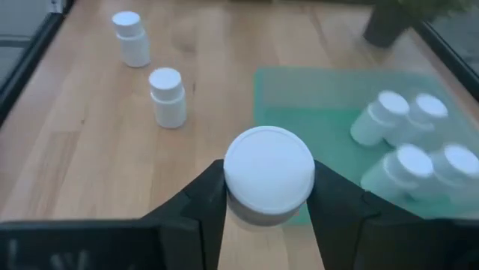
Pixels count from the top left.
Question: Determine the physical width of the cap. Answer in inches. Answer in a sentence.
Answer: A gripper closing on the cap needs an opening of about 1.3 inches.

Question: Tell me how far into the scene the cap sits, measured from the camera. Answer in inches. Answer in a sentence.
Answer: From the viewpoint of this photo, the cap is 3.6 inches away.

